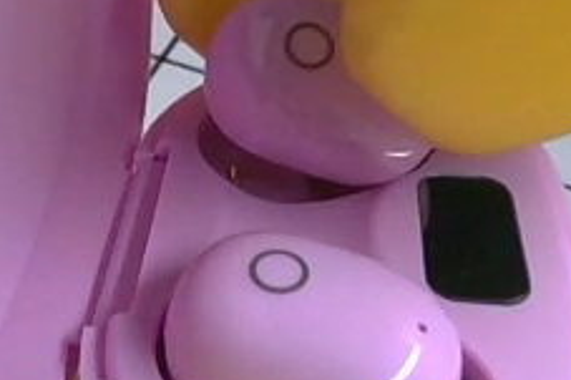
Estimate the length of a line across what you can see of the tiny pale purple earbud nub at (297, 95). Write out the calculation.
True size ~ 1.9 cm
Opposite edges: (240, 5), (353, 184)
Size in pixels = sqrt((353 - 240)**2 + (184 - 5)**2) = 212 px
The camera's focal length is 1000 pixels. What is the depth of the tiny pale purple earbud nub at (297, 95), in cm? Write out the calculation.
Depth = focal length * true size / size in pixels = 1000 * 1.9 / 212 = 9.0 cm
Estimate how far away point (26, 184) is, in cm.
8.5
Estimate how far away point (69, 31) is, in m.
0.092
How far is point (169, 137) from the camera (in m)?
0.092
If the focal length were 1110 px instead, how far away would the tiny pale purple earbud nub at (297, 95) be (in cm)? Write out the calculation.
Depth = focal length * true size / size in pixels = 1110 * 1.9 / 212 = 9.9 cm
